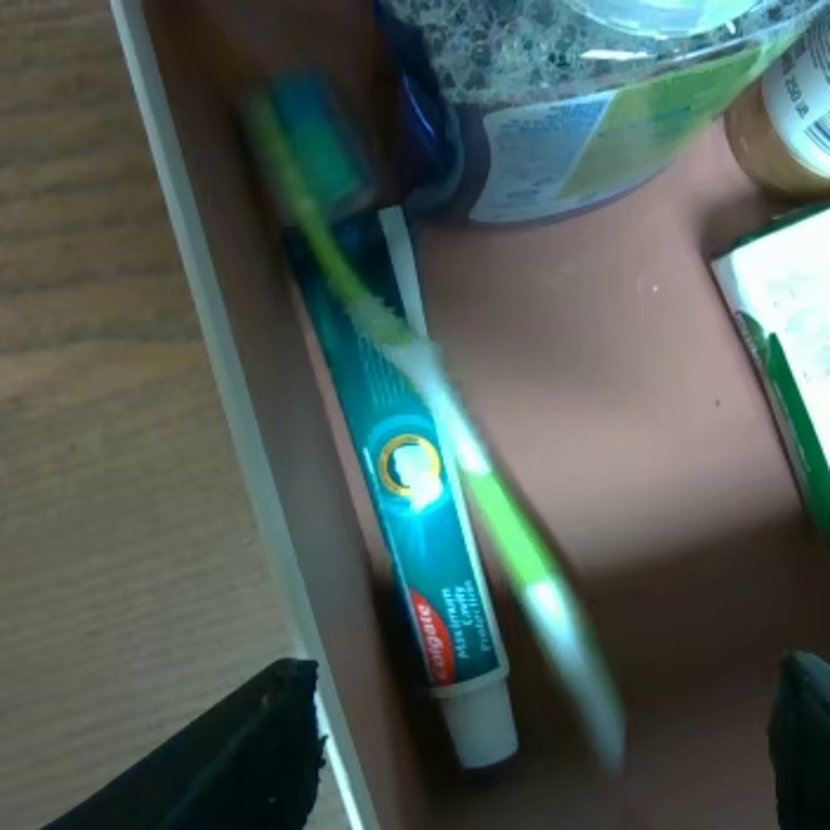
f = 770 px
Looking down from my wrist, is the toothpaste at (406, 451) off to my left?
Yes

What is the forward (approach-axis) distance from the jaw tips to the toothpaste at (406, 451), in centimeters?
~10.2 cm

